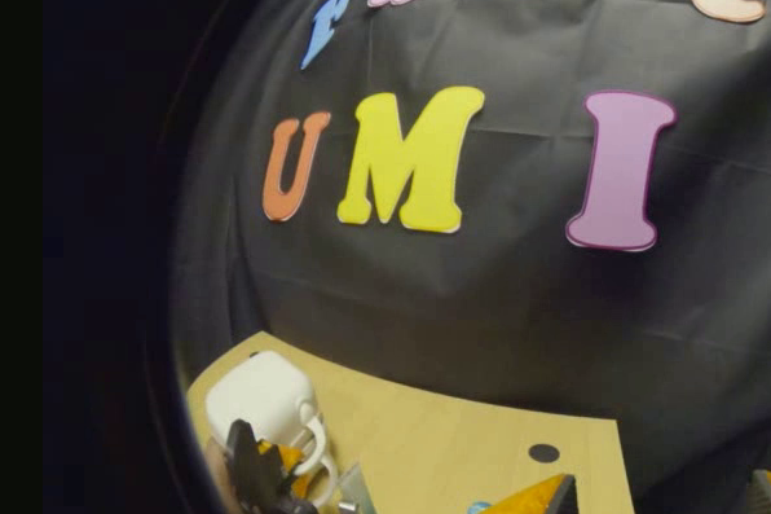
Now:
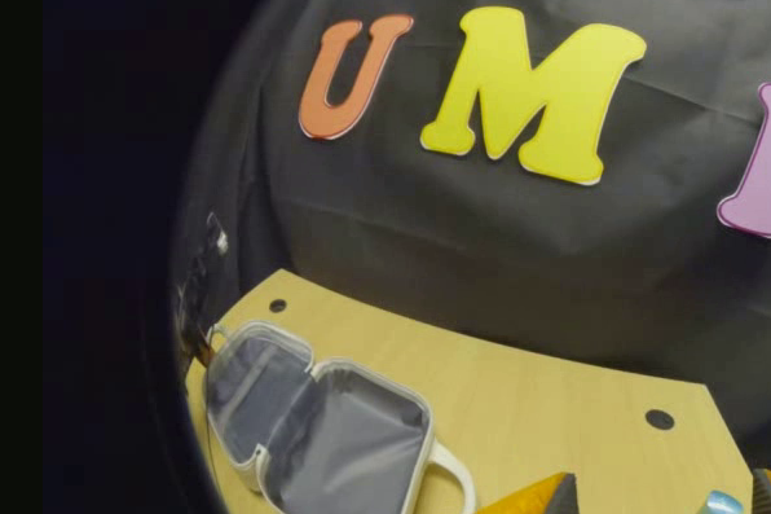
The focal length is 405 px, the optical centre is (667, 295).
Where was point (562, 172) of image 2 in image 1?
[431, 225]
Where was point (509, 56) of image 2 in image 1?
[387, 133]
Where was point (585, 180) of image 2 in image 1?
[448, 228]
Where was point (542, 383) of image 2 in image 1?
[441, 419]
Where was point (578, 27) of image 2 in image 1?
[433, 95]
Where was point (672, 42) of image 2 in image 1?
[512, 84]
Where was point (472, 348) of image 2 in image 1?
[390, 391]
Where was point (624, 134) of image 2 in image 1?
[477, 179]
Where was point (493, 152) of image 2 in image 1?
[383, 217]
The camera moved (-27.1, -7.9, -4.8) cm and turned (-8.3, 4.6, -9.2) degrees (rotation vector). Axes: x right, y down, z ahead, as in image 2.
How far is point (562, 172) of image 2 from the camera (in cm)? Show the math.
In image 1: (431, 225)
Lens distortion: too large to triangulate
Estimated depth ≈ 62.7 cm
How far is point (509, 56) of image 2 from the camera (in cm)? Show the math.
In image 1: (387, 133)
Lens distortion: too large to triangulate
Estimated depth ≈ 53.6 cm
